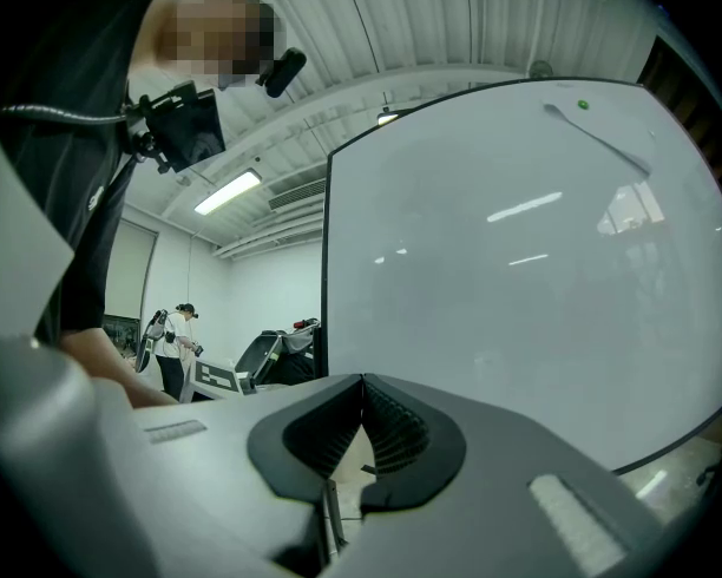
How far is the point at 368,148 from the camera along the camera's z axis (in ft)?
1.400

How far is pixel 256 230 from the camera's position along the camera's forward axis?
274.8cm

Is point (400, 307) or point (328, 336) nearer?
point (400, 307)

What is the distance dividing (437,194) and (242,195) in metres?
2.552

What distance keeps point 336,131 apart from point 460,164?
1.637 m

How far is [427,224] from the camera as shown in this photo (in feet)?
1.017

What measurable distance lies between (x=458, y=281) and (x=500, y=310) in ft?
0.266

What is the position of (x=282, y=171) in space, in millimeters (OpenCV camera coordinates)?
(-902, -1344, 1735)

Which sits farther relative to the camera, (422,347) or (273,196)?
(273,196)

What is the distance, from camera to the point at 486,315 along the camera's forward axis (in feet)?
0.783

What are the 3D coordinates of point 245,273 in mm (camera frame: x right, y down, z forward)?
(-2277, -314, 3182)

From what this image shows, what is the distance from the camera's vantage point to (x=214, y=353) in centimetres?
282.2

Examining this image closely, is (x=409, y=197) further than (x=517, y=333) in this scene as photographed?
Yes

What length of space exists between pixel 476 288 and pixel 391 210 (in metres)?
0.229

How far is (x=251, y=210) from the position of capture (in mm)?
2344

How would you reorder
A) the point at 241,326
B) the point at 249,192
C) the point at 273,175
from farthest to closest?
the point at 241,326 → the point at 249,192 → the point at 273,175

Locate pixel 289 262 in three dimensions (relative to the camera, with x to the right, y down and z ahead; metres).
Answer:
(-1.208, -0.449, 2.888)

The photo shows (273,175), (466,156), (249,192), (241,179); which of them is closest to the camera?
(466,156)

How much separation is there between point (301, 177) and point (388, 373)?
89.86 inches

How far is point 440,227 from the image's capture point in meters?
0.296

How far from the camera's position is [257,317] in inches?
116.36

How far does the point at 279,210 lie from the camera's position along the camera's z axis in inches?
83.04

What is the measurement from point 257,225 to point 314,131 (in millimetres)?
1911
